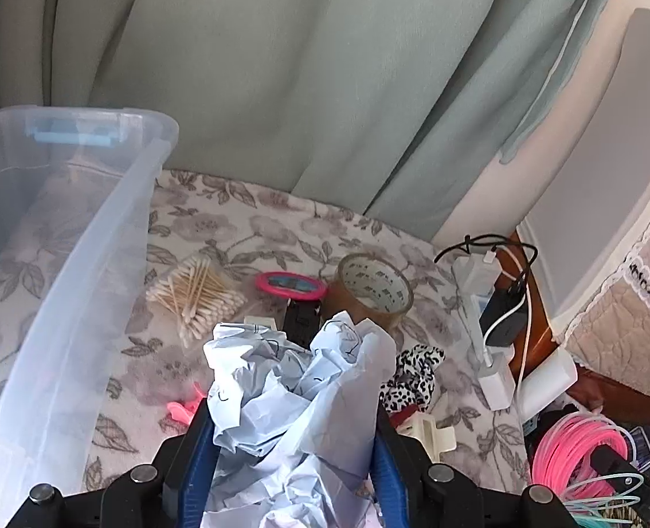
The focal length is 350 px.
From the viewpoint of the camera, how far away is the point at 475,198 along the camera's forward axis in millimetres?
494

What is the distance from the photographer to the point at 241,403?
0.258ft

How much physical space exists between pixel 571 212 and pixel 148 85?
0.532 meters

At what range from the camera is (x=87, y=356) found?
0.563 feet

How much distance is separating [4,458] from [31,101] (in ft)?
1.431

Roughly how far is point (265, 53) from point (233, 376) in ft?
1.177

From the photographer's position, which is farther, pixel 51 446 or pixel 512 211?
pixel 512 211

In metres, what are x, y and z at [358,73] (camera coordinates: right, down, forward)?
(0.040, -0.207, 0.338)

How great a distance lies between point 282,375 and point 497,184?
49.6 cm

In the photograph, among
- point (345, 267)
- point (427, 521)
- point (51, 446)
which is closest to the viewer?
point (427, 521)

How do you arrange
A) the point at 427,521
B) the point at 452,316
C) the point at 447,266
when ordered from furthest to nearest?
1. the point at 447,266
2. the point at 452,316
3. the point at 427,521

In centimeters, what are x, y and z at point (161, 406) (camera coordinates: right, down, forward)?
(-12.5, 10.7, 23.2)

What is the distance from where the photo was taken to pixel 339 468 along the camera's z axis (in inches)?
2.83

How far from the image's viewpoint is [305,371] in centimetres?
8.9

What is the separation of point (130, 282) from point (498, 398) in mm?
388

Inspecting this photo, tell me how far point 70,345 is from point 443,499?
16.7cm

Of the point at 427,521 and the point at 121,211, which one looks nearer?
the point at 427,521

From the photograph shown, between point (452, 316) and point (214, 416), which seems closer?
point (214, 416)

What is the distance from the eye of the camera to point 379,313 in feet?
1.026

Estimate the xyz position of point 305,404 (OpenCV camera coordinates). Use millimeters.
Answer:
(-4, 33, 78)

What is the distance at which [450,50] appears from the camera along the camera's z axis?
301 millimetres

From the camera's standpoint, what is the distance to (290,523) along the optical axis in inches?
2.61

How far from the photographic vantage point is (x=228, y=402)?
0.262 ft
